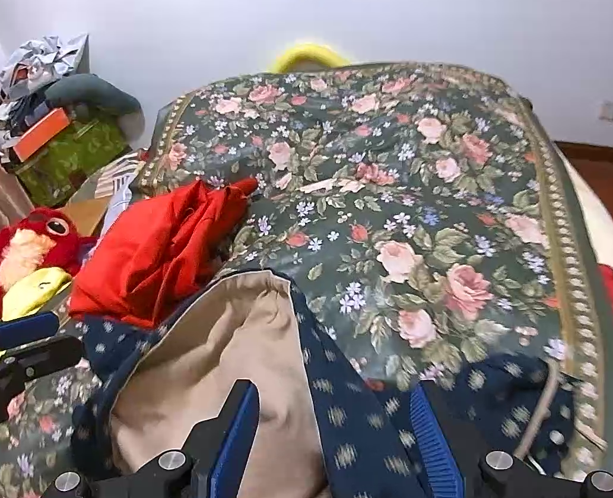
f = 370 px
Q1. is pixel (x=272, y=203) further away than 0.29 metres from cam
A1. yes

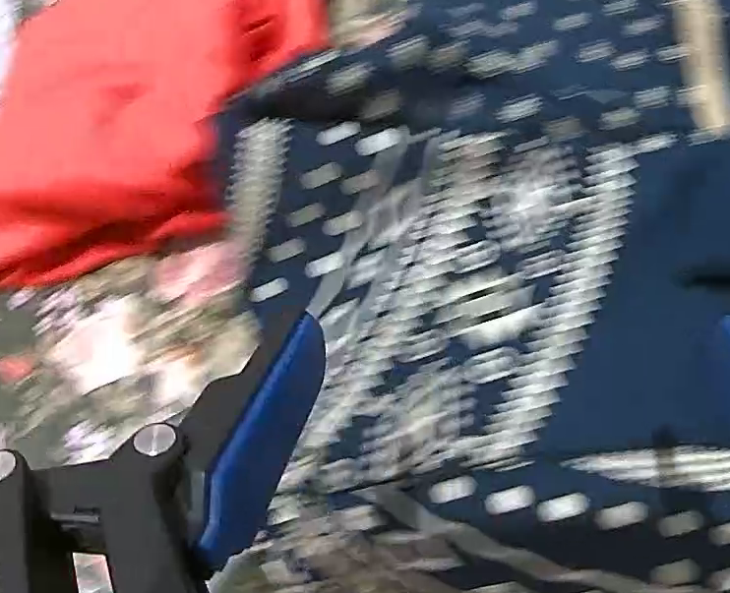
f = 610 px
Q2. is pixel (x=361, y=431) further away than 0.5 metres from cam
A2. no

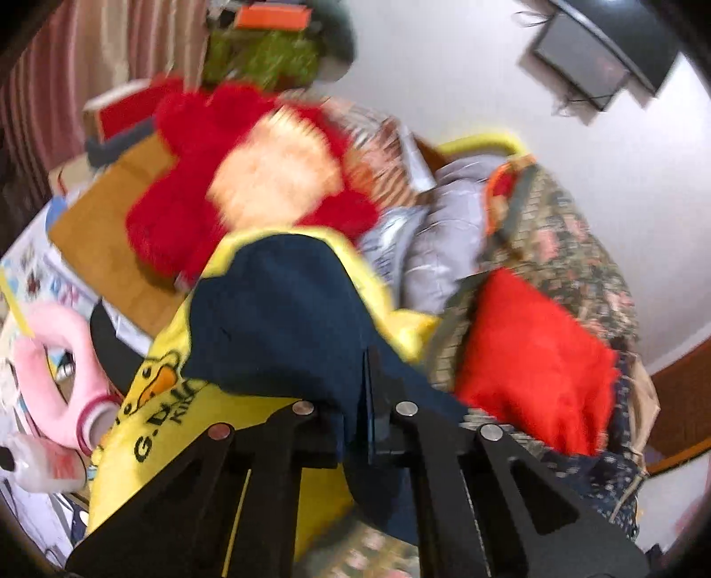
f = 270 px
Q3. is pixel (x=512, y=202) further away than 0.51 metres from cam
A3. no

